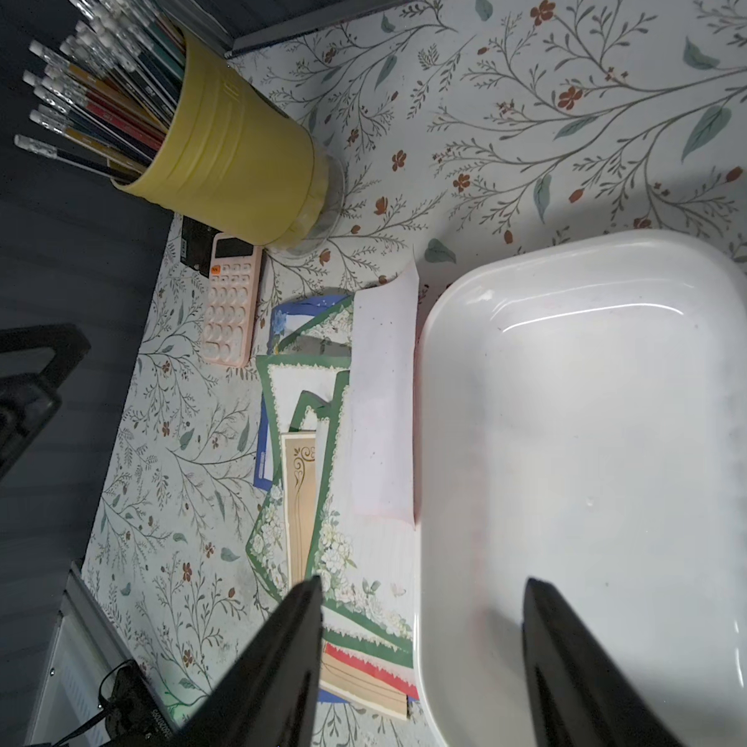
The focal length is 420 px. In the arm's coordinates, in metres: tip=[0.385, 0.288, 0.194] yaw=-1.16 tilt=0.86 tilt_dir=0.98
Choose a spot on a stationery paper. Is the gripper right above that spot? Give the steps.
Stationery paper: at (385, 307)
Where the gripper would land: (429, 605)
Gap right in the picture ≈ -0.118 m
Gap up in the picture ≈ 0.132 m
Picture right, in the arm's axes = (cos(yaw), sin(yaw)) = (cos(-1.16), sin(-1.16)) = (0.399, -0.917)
Picture up, in the arm's axes = (-sin(yaw), cos(yaw)) = (0.917, 0.399)
Move = gap right × picture right + gap up × picture up = -0.118 × (0.399, -0.917) + 0.132 × (0.917, 0.399) = (0.074, 0.161) m
New position = tip + move = (0.385, 0.288) + (0.074, 0.161) = (0.459, 0.449) m
Length of the move = √(0.074² + 0.161²) = 0.177 m
Lined up (within 0.02 m)? 0.177 ≥ 0.02, so no
